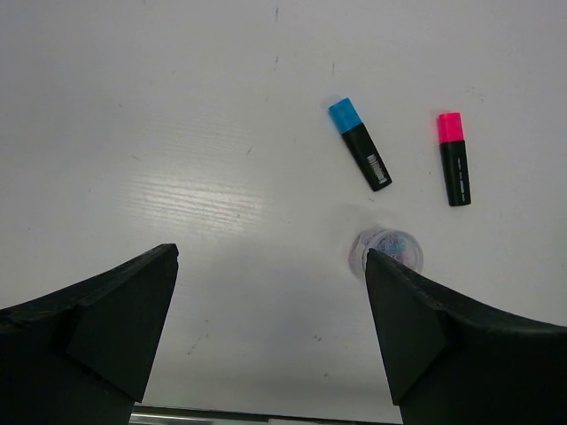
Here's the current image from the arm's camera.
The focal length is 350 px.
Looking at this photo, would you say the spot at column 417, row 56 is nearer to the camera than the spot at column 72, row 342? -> no
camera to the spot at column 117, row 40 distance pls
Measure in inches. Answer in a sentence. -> Seen from the camera, the spot at column 117, row 40 lies at a depth of 14.2 inches.
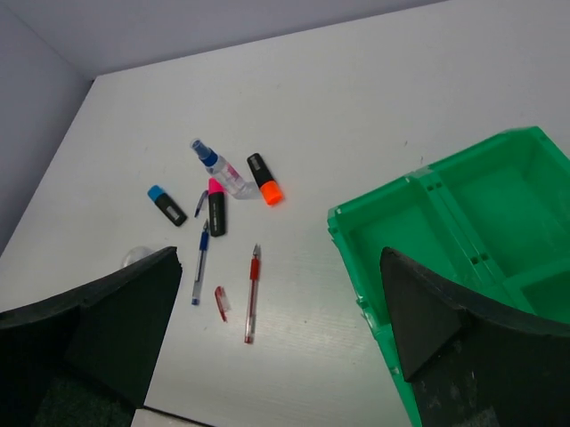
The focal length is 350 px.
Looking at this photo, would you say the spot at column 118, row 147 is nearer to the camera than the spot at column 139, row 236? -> no
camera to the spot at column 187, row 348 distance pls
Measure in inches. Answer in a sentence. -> Seen from the camera, the spot at column 187, row 348 lies at a depth of 18.9 inches.
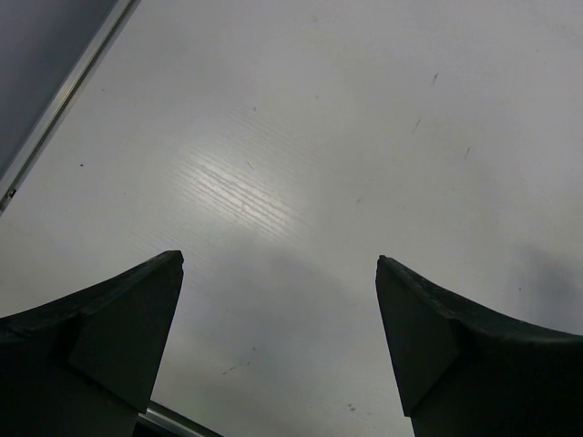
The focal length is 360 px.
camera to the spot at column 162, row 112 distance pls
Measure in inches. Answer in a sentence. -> Seen from the camera, the spot at column 162, row 112 lies at a depth of 13.9 inches.
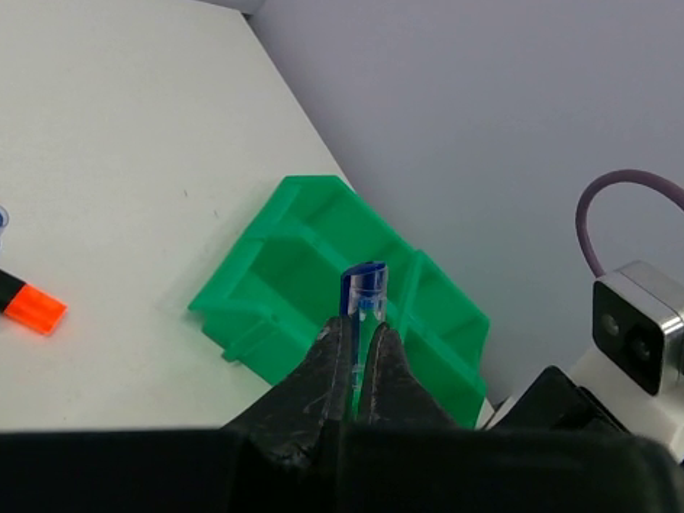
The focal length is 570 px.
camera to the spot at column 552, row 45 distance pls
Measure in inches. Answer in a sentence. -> Seen from the camera, the spot at column 552, row 45 lies at a depth of 26.8 inches.
